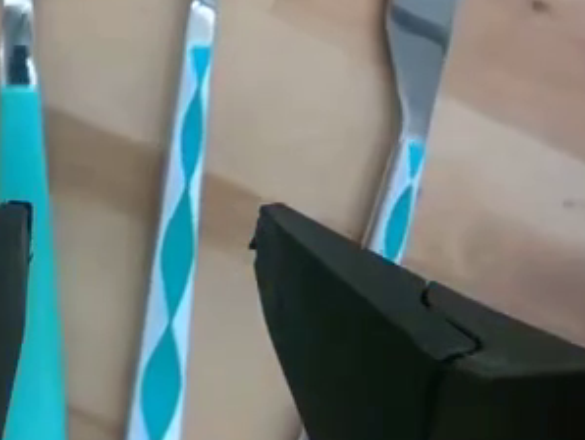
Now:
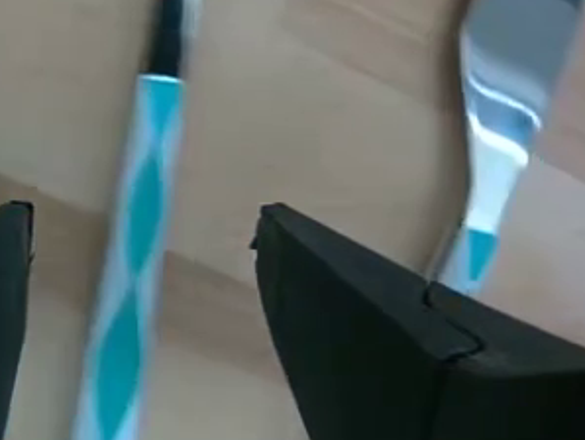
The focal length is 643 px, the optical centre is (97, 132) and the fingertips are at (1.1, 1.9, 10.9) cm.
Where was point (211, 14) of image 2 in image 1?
[226, 8]
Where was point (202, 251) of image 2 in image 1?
[230, 171]
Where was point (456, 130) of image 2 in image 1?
[389, 79]
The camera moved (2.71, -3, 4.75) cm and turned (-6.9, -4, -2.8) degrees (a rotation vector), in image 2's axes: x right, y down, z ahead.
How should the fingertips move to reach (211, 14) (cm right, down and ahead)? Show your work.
Same point in image 1: (226, 8)
Lens distortion: small
Corrected for the turn = (226, 8) rotated by (6.9, 4, 2.8) degrees = (286, -70)
Shift in y = -70 - 14 = -84 px
Pixels from centre = -70 - 132 = -202 px
Depth = (focal length · move down - pixels from centre · move ahead) / shift = (643 · (-3) - (-202) · 4.75) / (-84) = (-1929 - (-959.5)) / (-84) = -969.5 / (-84) = 11.5 cm
Right of the camera = (x - centre x) · depth / focal length = (211 - 97) · 11.5 / 643 = 2.0 cm
Down from the camera = (y - centre y) · depth / focal length = (14 - 132) · 11.5 / 643 = -2.1 cm
Offset = (right, down, depth) - fingertips = (2.0, -2.1, 11.5) - (1.1, 1.9, 10.9) = (0.9, -4.0, 0.6) cm
Between the fingers? no
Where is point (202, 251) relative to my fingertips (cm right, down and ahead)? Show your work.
Same point in image 1: (230, 171)
Lens distortion: small
Corrected for the turn = (230, 171) rotated by (6.9, 4, 2.8) degrees = (277, 101)
Shift in y = 101 - 251 = -150 px
Pixels from centre = 101 - 132 = -31 px
Depth = (focal length · move down - pixels from centre · move ahead) / shift = (643 · (-3) - (-31) · 4.75) / (-150) = (-1929 - (-147.25)) / (-150) = -1781.75 / (-150) = 11.9 cm
Right of the camera = (x - centre x) · depth / focal length = (202 - 97) · 11.9 / 643 = 1.9 cm
Down from the camera = (y - centre y) · depth / focal length = (251 - 132) · 11.9 / 643 = 2.2 cm
Offset = (right, down, depth) - fingertips = (1.9, 2.2, 11.9) - (1.1, 1.9, 10.9) = (0.8, 0.3, 1.0) cm
Between the fingers? maybe
